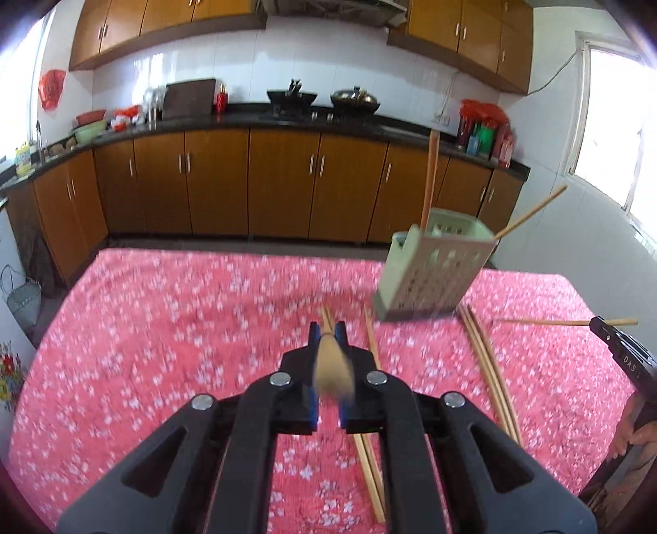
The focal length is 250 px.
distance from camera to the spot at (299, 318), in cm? 31.6
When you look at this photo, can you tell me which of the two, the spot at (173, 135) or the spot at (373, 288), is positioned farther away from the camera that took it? spot at (173, 135)
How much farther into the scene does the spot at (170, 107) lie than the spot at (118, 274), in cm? 101.6
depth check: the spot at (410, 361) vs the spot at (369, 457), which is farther spot at (410, 361)
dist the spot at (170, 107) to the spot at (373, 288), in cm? 198.5
